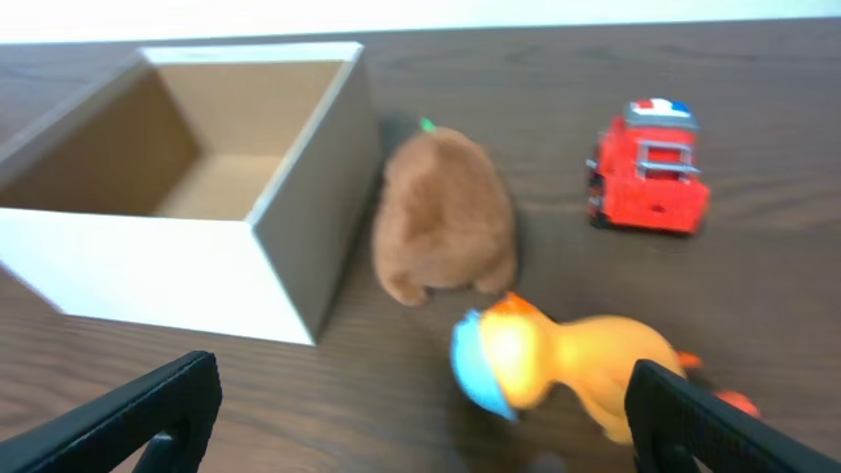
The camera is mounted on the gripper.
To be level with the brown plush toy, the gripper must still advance 5.4 inches.
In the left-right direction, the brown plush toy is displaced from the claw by 0.6 inches right.
